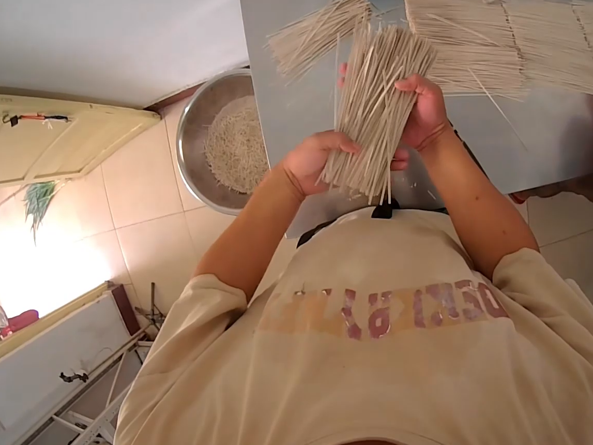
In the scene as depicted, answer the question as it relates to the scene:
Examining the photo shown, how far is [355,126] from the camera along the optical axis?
0.421 metres

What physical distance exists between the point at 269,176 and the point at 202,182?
4.019 ft

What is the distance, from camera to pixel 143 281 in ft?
6.071

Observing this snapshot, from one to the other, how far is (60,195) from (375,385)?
2493 mm

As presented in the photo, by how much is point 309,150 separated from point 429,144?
0.176 m

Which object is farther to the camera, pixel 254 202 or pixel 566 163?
pixel 566 163

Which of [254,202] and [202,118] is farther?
[202,118]

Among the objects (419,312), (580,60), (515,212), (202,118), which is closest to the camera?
(419,312)

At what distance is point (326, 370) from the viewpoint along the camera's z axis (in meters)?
0.229

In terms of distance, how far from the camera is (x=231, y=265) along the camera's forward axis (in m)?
0.431

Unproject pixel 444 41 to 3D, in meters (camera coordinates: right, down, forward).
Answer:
(0.319, -0.400, 0.566)

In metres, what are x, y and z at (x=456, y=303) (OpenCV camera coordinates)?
(0.147, 0.078, 0.263)

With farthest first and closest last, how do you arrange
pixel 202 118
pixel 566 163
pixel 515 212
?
pixel 202 118 → pixel 566 163 → pixel 515 212

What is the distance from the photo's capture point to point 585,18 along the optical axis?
17.60 inches

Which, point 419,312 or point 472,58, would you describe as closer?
point 419,312

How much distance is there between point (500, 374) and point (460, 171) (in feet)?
0.973

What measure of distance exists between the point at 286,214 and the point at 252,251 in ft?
0.240

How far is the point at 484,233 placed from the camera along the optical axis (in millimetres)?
370

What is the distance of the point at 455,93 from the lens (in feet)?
1.954

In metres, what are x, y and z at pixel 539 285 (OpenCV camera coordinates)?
(0.263, 0.076, 0.271)

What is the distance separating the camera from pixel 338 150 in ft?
1.419

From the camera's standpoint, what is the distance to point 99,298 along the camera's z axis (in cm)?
169.2

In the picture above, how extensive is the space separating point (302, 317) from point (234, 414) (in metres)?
0.120
